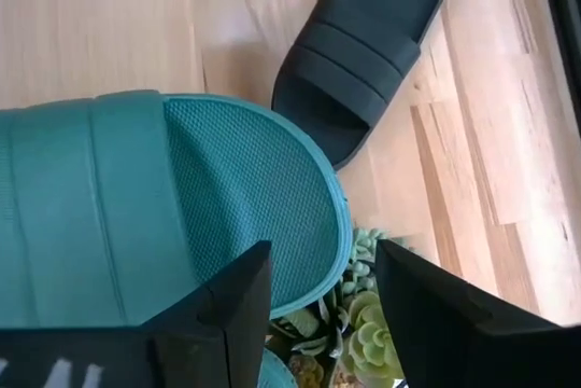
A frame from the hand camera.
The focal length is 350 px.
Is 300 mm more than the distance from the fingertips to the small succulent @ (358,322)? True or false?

true

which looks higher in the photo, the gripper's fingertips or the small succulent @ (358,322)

the gripper's fingertips

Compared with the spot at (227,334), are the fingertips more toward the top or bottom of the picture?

top

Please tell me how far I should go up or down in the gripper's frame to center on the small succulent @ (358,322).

down 103 mm

